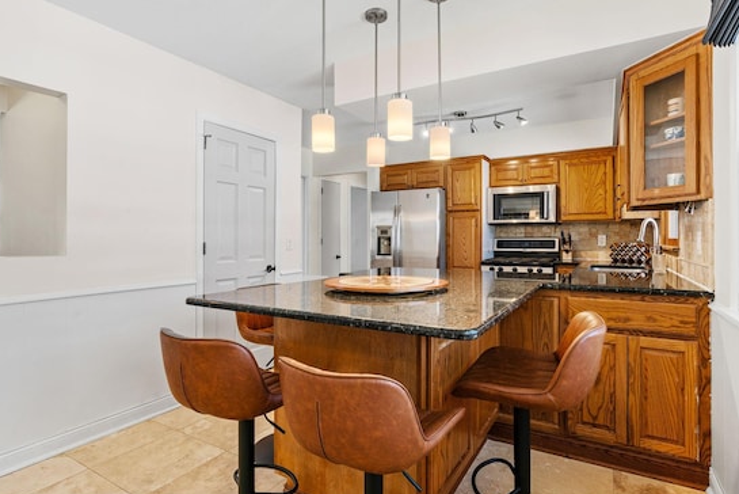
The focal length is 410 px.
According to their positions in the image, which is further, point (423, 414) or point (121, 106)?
point (121, 106)

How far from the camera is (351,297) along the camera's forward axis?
5.48ft

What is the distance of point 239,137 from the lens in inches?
138

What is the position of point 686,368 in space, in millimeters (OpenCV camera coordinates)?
(1495, 570, 1886)

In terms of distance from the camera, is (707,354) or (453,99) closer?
(707,354)

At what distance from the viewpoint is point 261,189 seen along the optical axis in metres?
3.73

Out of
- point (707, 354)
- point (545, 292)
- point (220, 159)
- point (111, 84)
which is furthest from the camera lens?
point (220, 159)

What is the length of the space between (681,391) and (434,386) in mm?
1313

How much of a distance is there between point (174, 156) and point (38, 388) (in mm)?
1614

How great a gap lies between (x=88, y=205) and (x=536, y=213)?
13.0ft

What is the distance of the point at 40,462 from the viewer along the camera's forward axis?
2.33 metres

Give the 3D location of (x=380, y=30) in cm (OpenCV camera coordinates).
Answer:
(7, -138, 260)

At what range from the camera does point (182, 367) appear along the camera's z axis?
1379 millimetres

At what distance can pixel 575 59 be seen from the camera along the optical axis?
2312 millimetres

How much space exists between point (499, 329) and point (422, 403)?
3.69 ft

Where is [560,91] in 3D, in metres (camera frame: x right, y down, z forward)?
(1.67, -1.35, 3.48)

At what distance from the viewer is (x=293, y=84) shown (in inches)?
138

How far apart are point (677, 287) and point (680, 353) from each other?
0.32 m

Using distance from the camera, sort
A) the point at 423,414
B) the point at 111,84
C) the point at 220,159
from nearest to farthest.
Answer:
the point at 423,414, the point at 111,84, the point at 220,159

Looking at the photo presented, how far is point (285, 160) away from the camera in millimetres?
3955

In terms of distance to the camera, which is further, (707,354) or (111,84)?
(111,84)

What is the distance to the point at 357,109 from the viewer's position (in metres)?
3.21

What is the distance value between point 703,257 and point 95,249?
3412mm
